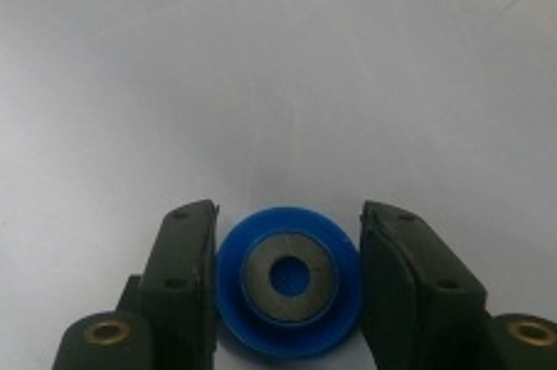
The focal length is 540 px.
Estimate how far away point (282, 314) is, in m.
0.091
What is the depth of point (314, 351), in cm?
9.3
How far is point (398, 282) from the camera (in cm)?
7.7
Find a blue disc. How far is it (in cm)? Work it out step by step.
Pixel: (287, 255)
Edges: (289, 208), (289, 358)
Span in the image = 358 − 208 = 150 px
Physical span ≈ 2.6 cm
Distance = focal length × physical span / span in the image = 540 × 2.6 / 150 = 9.4 cm
